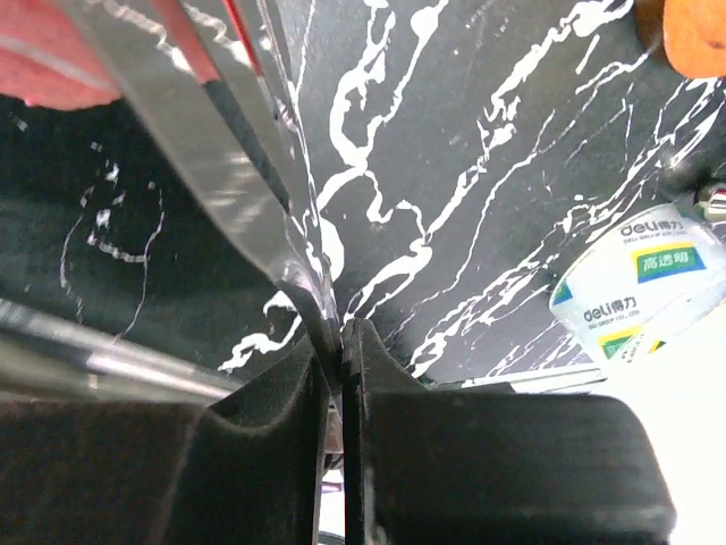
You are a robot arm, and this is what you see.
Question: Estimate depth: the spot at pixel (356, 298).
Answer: The depth is 18.3 centimeters.

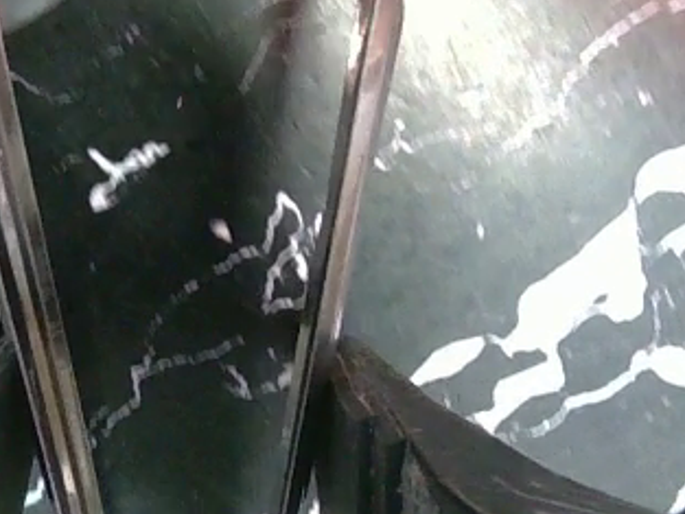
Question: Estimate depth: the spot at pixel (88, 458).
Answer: The depth is 15.8 centimeters.

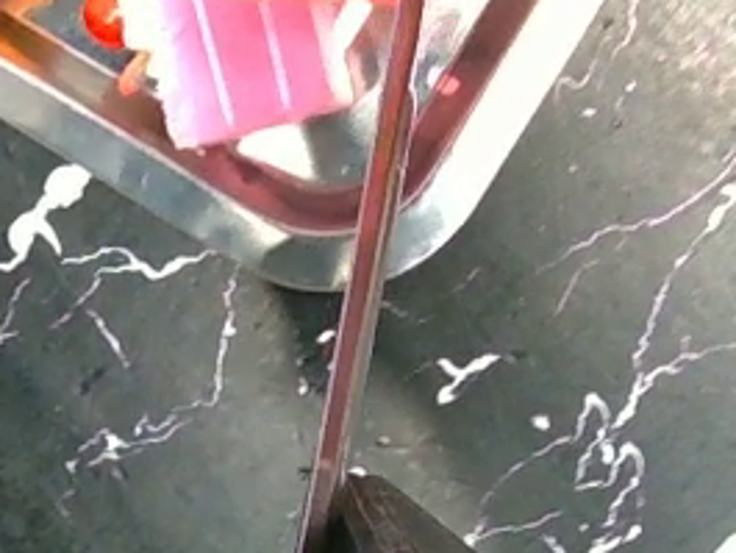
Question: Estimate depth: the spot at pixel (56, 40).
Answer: The depth is 24.7 centimeters.

